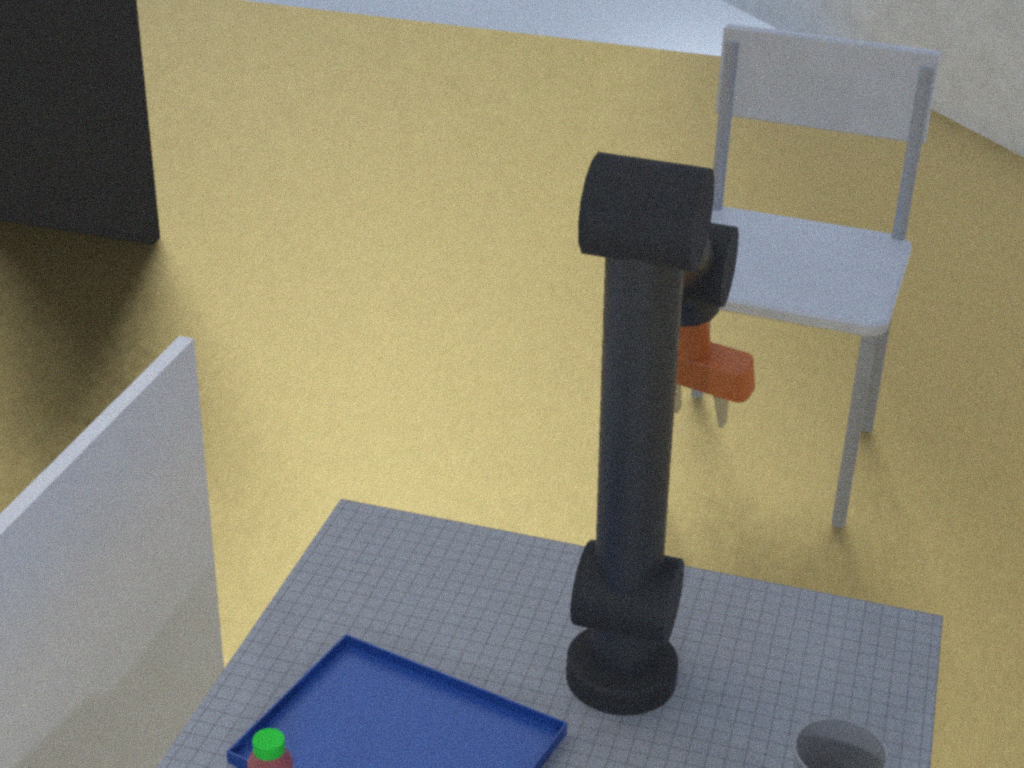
### Say the depth of the spot at (x=909, y=290). (Unit: m) Tell me briefly.
It's roughly 3.96 m from the lens.

### How far does the tray seen at (x=399, y=718) sit from the spot at (x=603, y=688)? (Unit: m) Tell me briefly.
Close to 0.22 m.

### How far does the camera sit from the spot at (x=603, y=688)? (Unit: m) Tell me briefly.
The camera is 1.62 m from the spot at (x=603, y=688).

### Can you tell how far the tray seen at (x=399, y=718) is from the camera? (Unit: m) Tell me briefly.
It's roughly 1.62 m from the lens.

